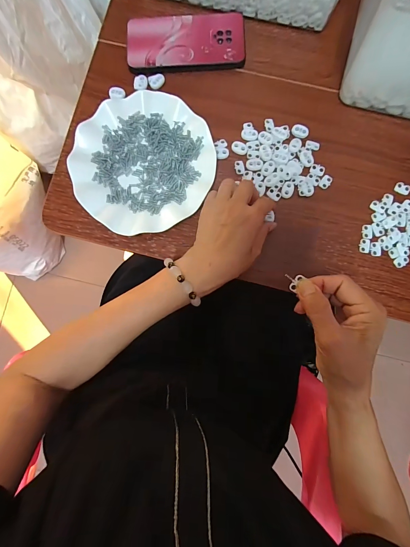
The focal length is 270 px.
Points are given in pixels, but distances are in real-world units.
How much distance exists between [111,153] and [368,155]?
0.35 metres

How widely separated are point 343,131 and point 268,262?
0.21 meters

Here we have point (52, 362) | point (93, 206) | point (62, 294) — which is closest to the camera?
point (52, 362)

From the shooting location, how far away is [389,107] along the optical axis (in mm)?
352

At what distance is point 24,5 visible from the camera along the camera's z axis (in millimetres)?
490

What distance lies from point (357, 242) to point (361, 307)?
0.14 m

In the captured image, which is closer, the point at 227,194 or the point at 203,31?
the point at 227,194

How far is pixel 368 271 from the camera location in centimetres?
34.8

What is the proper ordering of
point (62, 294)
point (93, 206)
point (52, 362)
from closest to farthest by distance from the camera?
point (52, 362)
point (93, 206)
point (62, 294)

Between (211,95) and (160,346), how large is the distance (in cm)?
36.8

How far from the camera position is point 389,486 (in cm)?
27.9

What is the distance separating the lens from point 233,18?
0.37 m

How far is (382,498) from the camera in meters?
0.28

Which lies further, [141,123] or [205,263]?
[141,123]

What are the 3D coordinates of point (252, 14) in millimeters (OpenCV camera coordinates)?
(69, -372, 386)

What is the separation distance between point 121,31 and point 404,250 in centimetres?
49.5

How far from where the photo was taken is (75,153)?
0.35 m

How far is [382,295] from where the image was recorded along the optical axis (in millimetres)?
346

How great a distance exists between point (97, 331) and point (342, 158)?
0.38 meters

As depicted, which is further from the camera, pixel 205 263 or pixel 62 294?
pixel 62 294

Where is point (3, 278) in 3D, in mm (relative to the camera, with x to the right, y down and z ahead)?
(-648, 16, 860)

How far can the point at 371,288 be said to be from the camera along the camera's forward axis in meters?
0.35

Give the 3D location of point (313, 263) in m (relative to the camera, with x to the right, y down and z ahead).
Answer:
(0.142, -0.013, 0.352)
